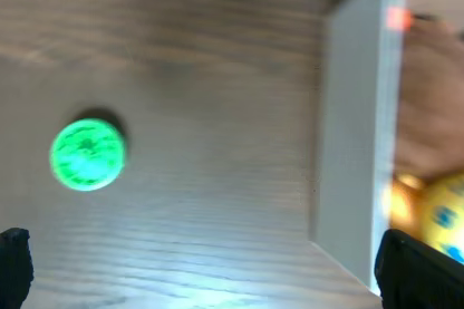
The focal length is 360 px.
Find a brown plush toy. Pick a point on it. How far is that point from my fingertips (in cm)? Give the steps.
Where the fingertips would meet: at (195, 249), depth ≈ 9.5 cm
Brown plush toy: at (453, 122), depth ≈ 21.2 cm
Forward = object depth - fingertip depth = 21.2 - 9.5 = 11.7 cm
Right of the fingertips ≈ 15.1 cm
Down from the fingertips ≈ -3.3 cm
Total distance = sqrt(forward^2 + right^2 + down^2) = sqrt(11.7^2 + 15.1^2 + (-3.3)^2) = 19.4 cm
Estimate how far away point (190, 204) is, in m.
0.290
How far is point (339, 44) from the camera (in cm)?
27.0
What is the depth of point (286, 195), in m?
0.294
